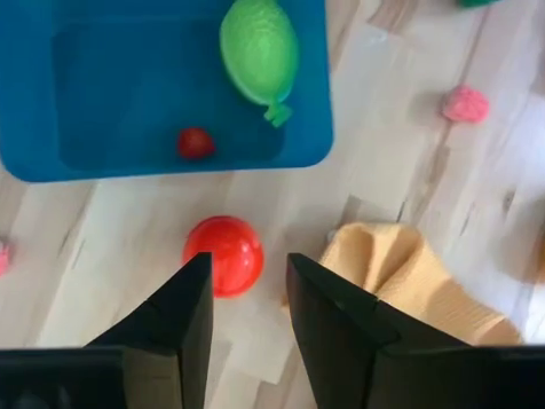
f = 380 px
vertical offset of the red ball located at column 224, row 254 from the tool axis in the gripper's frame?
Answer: down: 0.057 meters
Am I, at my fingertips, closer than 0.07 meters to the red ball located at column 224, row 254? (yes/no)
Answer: no
